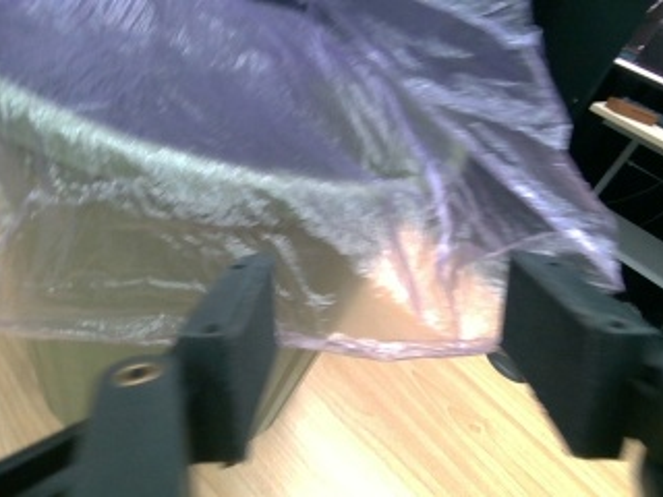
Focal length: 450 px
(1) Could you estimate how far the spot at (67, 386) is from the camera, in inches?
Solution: 8.7 inches
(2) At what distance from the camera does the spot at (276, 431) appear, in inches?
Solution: 11.1 inches
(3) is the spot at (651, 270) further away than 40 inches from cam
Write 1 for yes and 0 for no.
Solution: 1
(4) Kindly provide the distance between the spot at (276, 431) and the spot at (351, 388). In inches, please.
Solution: 2.6 inches
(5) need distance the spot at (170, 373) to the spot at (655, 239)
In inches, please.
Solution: 79.5 inches
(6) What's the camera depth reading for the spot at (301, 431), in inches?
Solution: 11.3 inches
